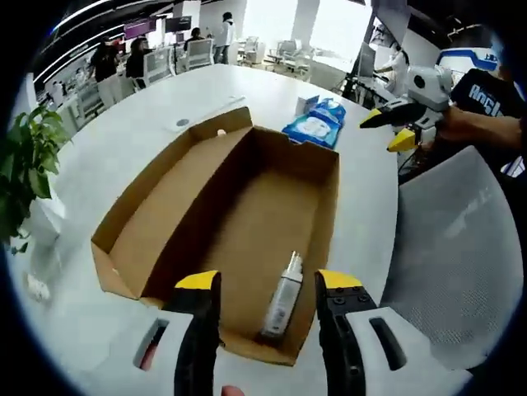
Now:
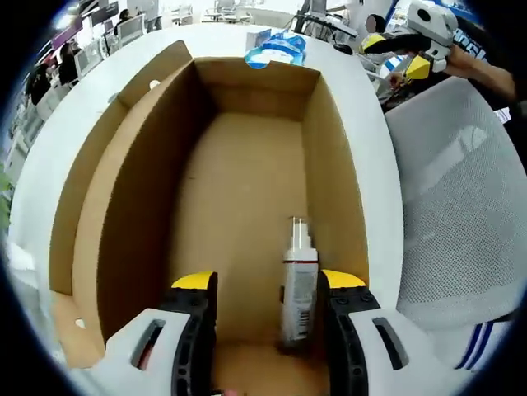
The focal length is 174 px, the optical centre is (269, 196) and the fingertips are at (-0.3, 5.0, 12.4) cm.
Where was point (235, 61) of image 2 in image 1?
[281, 136]
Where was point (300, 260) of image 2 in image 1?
[290, 278]
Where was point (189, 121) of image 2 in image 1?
[243, 170]
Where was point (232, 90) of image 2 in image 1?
[277, 153]
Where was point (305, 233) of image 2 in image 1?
[299, 263]
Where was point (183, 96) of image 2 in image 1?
[242, 152]
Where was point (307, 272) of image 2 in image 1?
[292, 287]
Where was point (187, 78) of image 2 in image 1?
[247, 140]
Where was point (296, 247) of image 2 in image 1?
[290, 269]
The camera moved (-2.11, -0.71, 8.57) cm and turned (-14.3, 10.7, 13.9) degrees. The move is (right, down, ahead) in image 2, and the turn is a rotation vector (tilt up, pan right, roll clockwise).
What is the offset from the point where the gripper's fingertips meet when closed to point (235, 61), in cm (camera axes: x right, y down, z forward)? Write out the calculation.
Match in image 1: (281, 136)
Lens distortion: too large to triangulate
Estimated depth ≈ 14.7 cm
Right of the camera ≈ -3.7 cm
Down from the camera ≈ -14.9 cm
From the fingertips = (right, down, depth) - fingertips = (-3.7, -14.9, 14.7) - (-0.3, 5.0, 12.4) = (-3.4, -19.9, 2.3) cm
Between the fingers? no
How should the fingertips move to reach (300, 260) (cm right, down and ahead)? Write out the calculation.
Match in image 1: (290, 278)
Lens distortion: too large to triangulate
Estimated depth ≈ 13.5 cm
Right of the camera ≈ 2.5 cm
Down from the camera ≈ 5.2 cm
From the fingertips = (right, down, depth) - fingertips = (2.5, 5.2, 13.5) - (-0.3, 5.0, 12.4) = (2.8, 0.2, 1.1) cm
Between the fingers? maybe
